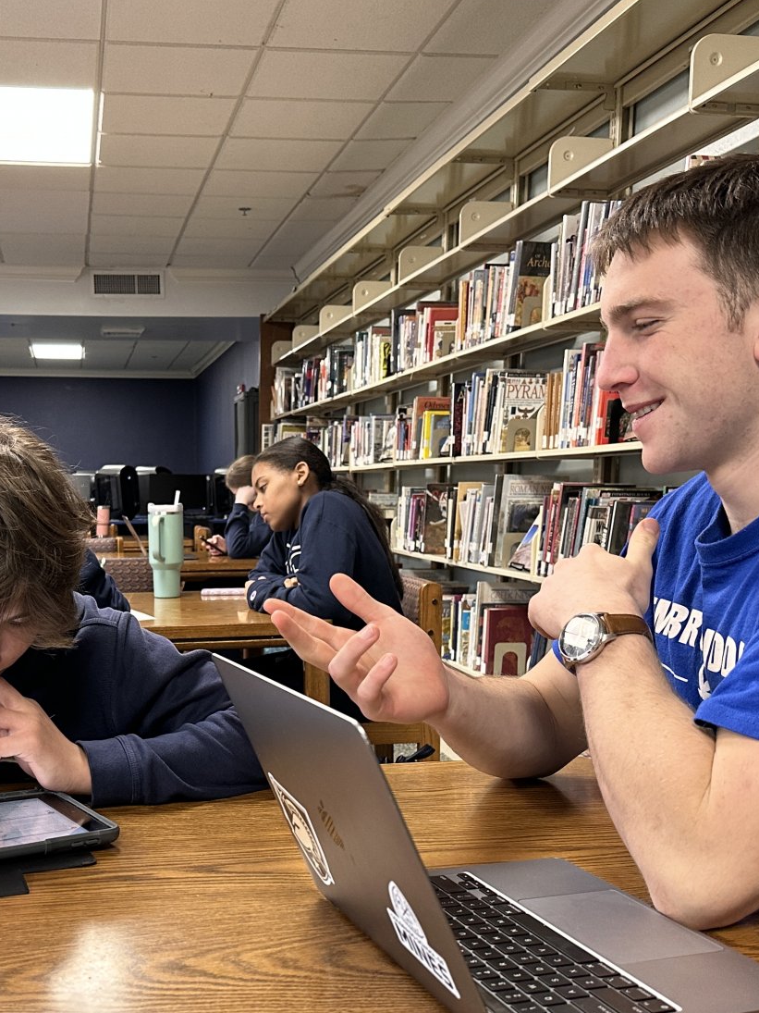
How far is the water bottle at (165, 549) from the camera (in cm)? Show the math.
Endpoints: (166, 504), (165, 597)
True size: about 27.8 cm
Size in pixels = sqrt((166 - 165)^2 + (597 - 504)^2) = 93 px
Focal length: about 1120 px
Distance = focal length * true size / size in pixels = 1120 * 27.8 / 93 = 334.8 cm
